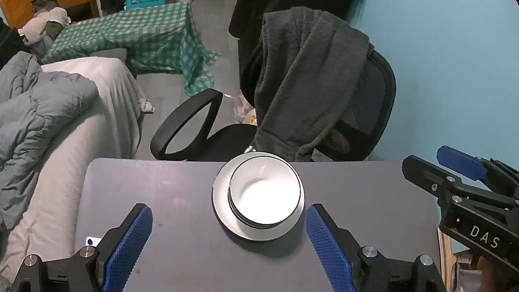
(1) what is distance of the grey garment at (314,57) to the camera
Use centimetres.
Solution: 46 cm
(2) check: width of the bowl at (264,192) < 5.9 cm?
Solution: no
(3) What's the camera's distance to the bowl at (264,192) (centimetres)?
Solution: 30 cm
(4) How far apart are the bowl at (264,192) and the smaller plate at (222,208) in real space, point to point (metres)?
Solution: 0.08 m
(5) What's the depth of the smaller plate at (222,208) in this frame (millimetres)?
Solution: 345 mm
